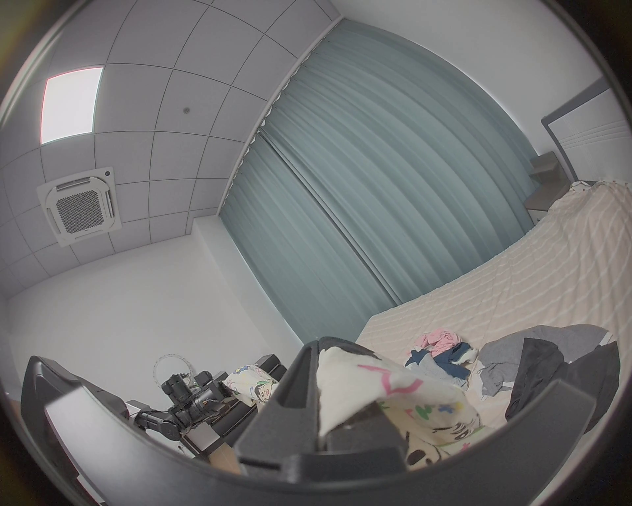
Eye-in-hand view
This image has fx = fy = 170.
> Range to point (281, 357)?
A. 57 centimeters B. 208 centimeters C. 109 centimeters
B.
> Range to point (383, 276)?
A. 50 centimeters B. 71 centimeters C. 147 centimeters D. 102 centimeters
C.
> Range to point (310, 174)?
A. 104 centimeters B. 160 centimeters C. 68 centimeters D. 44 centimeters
B.
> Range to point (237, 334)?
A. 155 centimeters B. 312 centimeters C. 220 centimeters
C.
